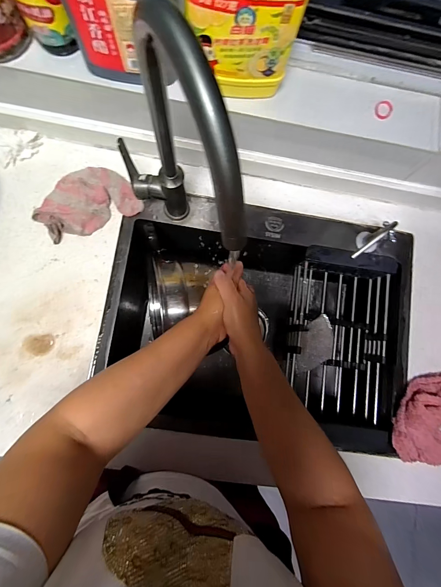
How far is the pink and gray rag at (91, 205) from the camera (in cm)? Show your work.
Opposite edges: (34, 221), (126, 180)
True span ≈ 18.5 cm
Span in pixels = sqrt((126 - 34)^2 + (221 - 180)^2) = 101 px
Focal length ≈ 300 px
Distance from the camera = focal length * true span / span in pixels = 300 * 18.5 / 101 = 55.0 cm
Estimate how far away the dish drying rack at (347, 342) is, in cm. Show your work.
Opposite edges: (347, 251), (337, 446)
True span ≈ 40.1 cm
Span in pixels = sqrt((347 - 337)^2 + (446 - 251)^2) = 195 px
Distance from the camera = focal length * true span / span in pixels = 300 * 40.1 / 195 = 61.7 cm
